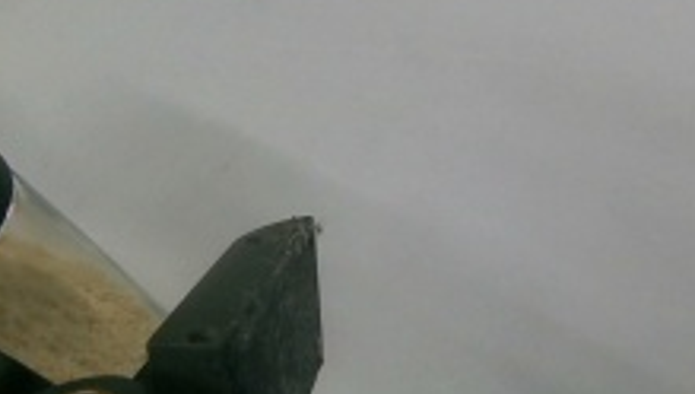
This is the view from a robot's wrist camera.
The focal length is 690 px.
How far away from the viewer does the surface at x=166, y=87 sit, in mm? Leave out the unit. 243
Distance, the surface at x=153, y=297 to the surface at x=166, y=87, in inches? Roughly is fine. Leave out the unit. 3
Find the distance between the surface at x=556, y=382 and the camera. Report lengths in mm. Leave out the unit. 145
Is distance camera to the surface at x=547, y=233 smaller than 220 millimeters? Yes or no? Yes
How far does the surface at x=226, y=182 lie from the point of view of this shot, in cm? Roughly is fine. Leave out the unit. 21
